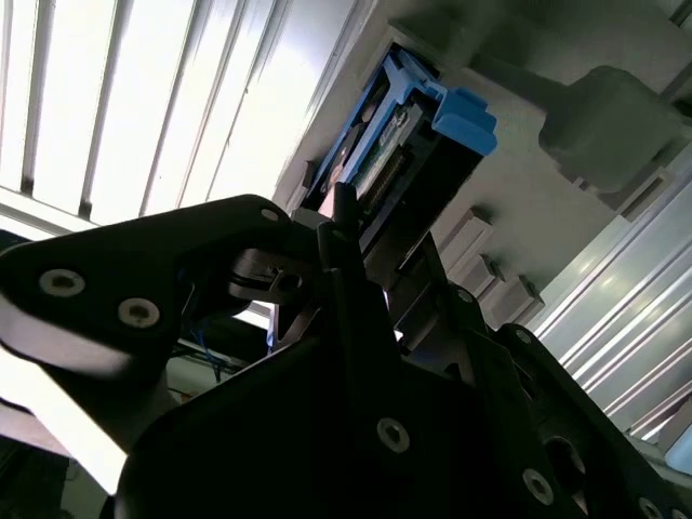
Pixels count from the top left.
depth reading for point [484, 105]: 10.8 cm
distance camera to point [378, 174]: 12.9 cm
3D distance between point [378, 174] and point [559, 61]: 17.8 cm
depth order point [505, 253] vs point [559, 61] - farther: point [505, 253]
point [117, 107] distance from lens: 26.5 cm
distance point [476, 243] to point [505, 253]: 3.0 cm
point [350, 57]-to-point [476, 243] depth gap: 4.6 cm
